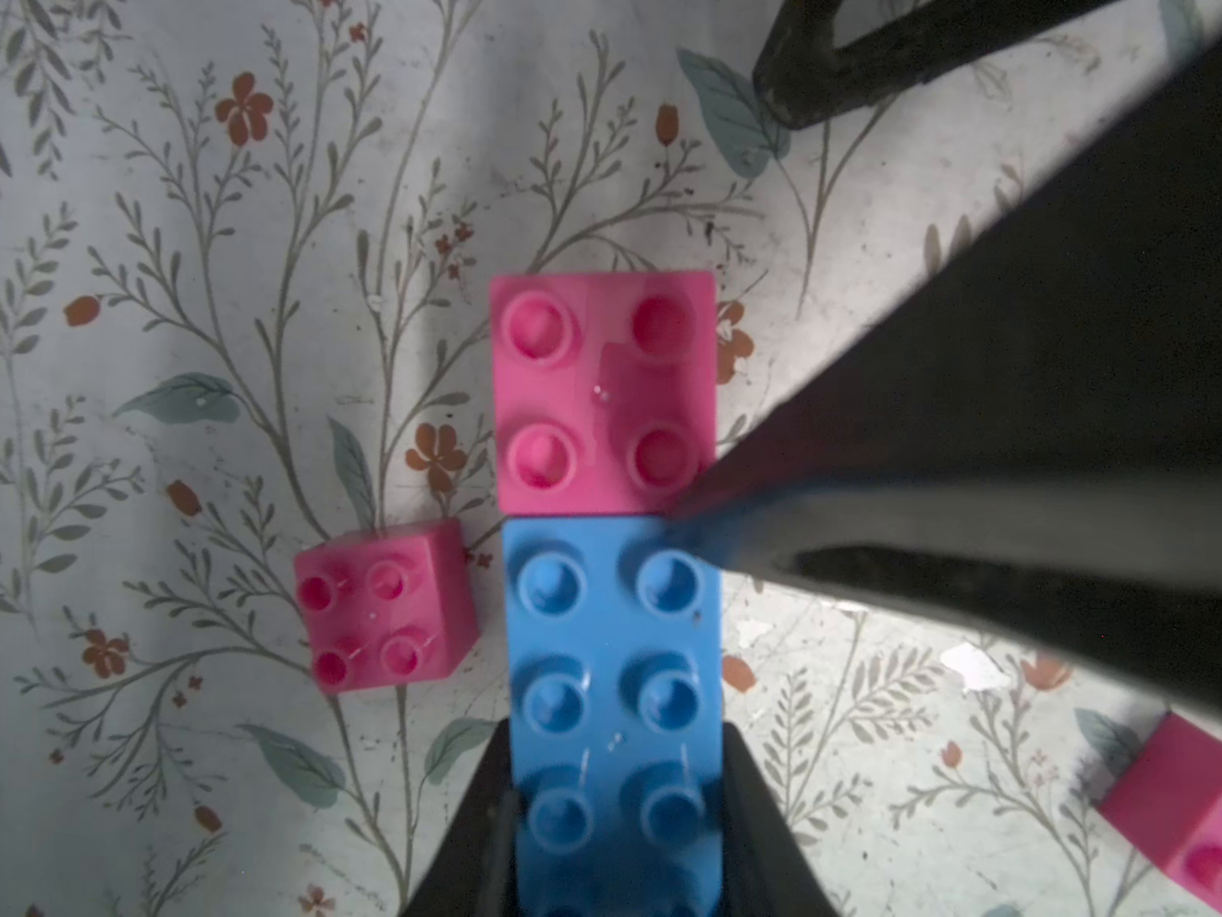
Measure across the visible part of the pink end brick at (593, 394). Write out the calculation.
Physical size ≈ 3.0 cm
Opposite edges: (495, 397), (714, 391)
Size in pixels = sqrt((714 - 495)^2 + (397 - 391)^2) = 219 px
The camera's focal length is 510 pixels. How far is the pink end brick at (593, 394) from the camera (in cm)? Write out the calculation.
Distance from the camera = focal length * physical size / size in pixels = 510 * 3.0 / 219 = 7.0 cm
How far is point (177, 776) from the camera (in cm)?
14.2
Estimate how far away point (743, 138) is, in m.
0.123
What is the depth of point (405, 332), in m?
0.129
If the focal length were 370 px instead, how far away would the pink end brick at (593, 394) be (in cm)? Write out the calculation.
Distance from the camera = focal length * physical size / size in pixels = 370 * 3.0 / 219 = 5.1 cm
